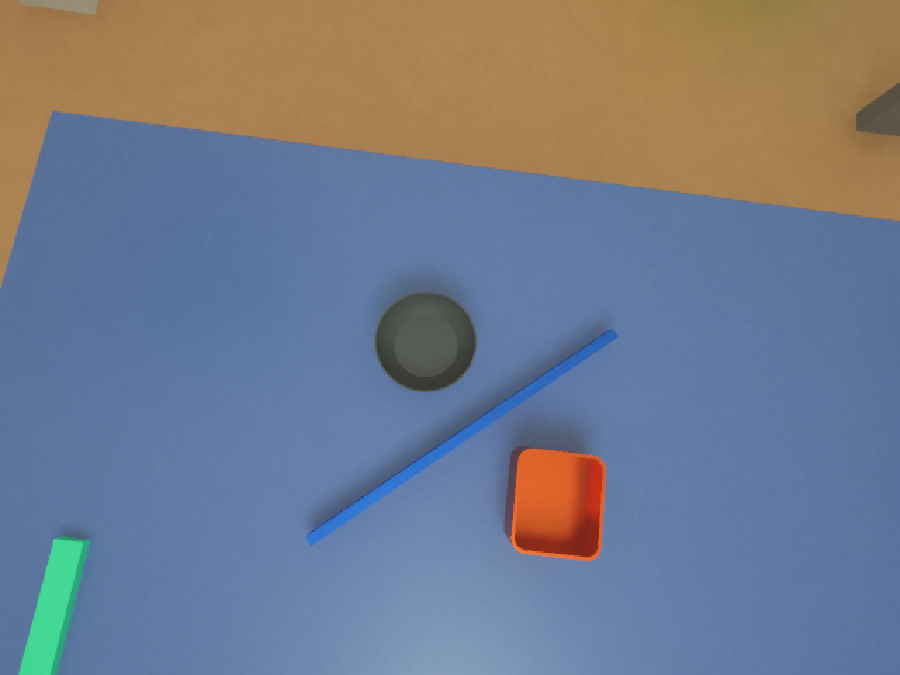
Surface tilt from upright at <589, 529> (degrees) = 2 deg
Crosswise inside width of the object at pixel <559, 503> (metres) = 0.06 m
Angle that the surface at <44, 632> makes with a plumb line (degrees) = 90 deg
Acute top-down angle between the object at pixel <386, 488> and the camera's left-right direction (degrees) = 33 deg
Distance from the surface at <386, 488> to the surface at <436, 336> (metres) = 0.13 m
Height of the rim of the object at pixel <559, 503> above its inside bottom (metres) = 0.03 m
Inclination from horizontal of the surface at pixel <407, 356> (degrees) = 0 deg
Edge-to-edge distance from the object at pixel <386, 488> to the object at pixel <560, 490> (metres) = 0.03 m
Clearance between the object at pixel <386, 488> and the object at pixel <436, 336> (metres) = 0.03 m
